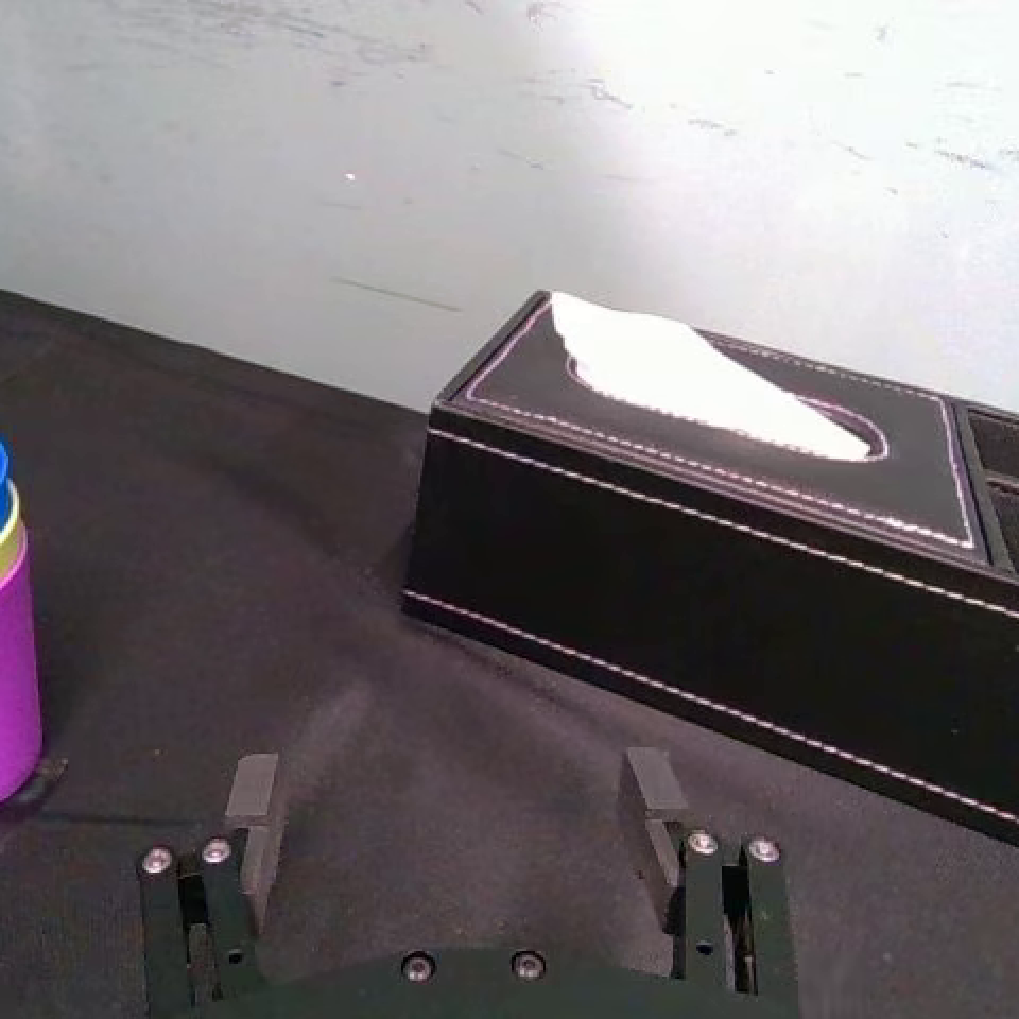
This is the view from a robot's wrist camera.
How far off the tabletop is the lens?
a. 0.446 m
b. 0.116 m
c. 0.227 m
c.
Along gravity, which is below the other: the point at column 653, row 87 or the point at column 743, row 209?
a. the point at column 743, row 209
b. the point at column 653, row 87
a.
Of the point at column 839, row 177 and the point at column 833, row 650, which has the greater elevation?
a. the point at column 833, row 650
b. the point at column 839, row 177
b.
